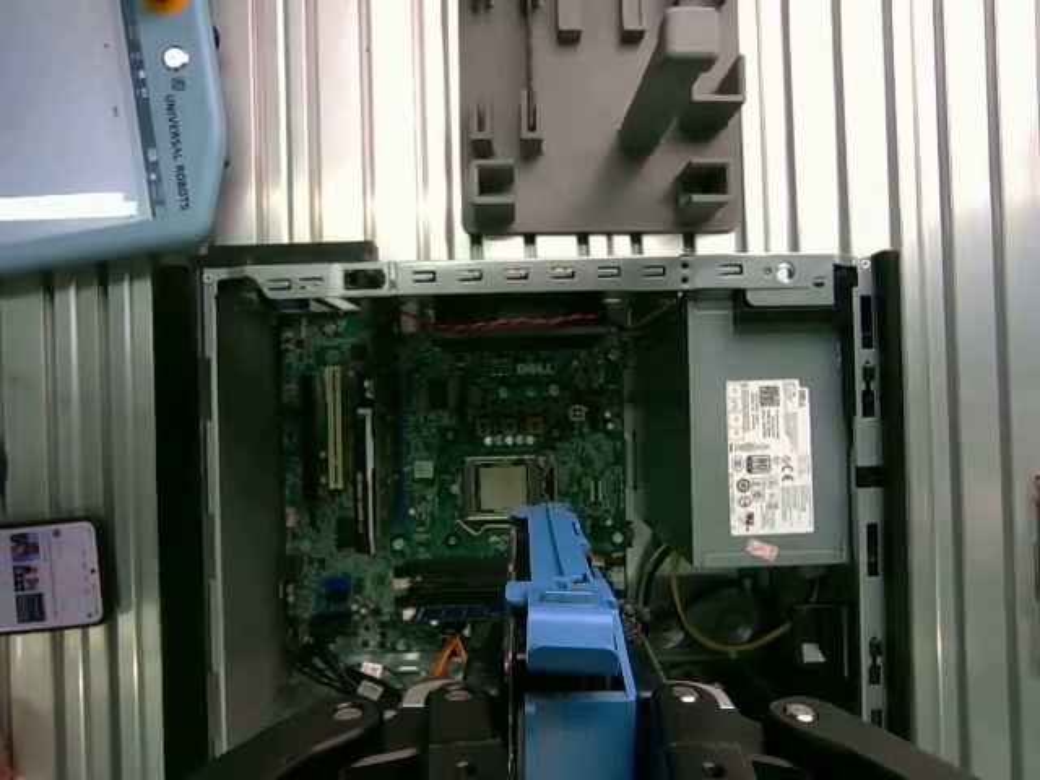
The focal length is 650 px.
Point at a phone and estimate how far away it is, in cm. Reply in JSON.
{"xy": [49, 574], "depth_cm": 45.7}
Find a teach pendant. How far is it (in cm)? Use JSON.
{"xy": [98, 130], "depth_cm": 44.0}
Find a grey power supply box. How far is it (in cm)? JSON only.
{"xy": [766, 455], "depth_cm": 32.2}
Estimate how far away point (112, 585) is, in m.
0.469
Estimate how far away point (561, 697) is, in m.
0.125
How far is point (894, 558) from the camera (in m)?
0.309
